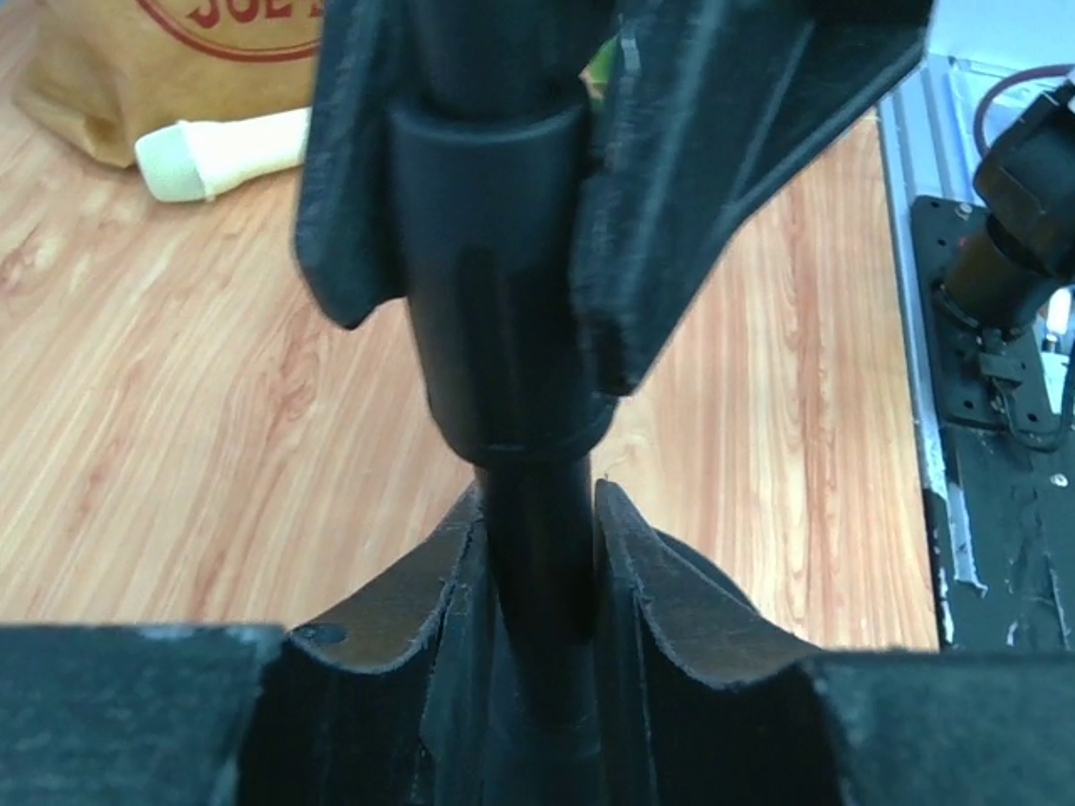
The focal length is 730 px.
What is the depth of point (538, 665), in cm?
12.4
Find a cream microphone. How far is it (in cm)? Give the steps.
Pixel: (200, 155)
Edges: (221, 123), (228, 189)
Span in pixels = sqrt((228 - 221)^2 + (189 - 123)^2) = 66 px
True span: about 4.0 cm
Distance from the camera = focal length * true span / span in pixels = 730 * 4.0 / 66 = 44.2 cm
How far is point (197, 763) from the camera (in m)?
0.031
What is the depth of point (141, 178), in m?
0.481
